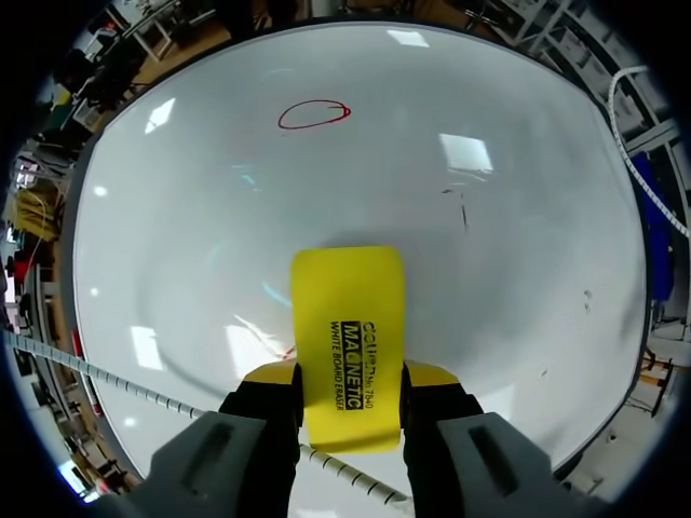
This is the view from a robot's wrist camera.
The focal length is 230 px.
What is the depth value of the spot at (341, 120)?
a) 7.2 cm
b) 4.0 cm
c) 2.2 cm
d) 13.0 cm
d)

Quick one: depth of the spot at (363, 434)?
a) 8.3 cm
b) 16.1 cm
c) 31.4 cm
a)

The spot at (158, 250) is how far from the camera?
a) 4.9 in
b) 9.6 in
a)

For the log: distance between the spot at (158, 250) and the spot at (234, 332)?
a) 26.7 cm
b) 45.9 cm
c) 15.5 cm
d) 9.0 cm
d)

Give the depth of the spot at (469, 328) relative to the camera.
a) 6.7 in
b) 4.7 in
b)

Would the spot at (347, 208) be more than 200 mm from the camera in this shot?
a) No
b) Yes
a)

